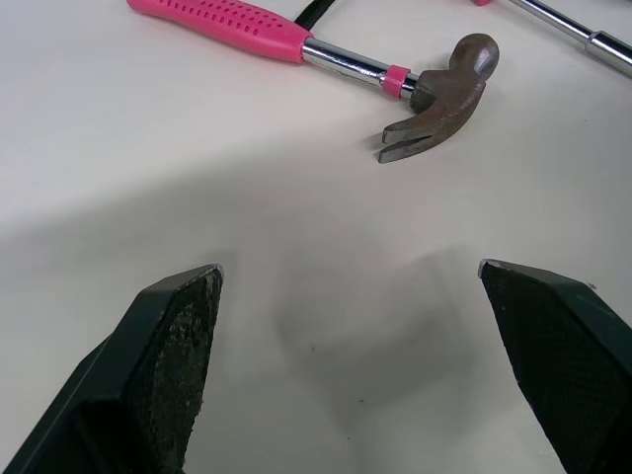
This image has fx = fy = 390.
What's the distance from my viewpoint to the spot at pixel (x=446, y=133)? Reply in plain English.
The depth is 141 mm.

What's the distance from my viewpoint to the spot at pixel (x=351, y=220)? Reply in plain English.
The depth is 129 mm.

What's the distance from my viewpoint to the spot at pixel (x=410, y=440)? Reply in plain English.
The depth is 96 mm.

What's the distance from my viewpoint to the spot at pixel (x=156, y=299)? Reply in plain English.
The depth is 71 mm.

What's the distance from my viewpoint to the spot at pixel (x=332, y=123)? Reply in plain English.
The depth is 151 mm.

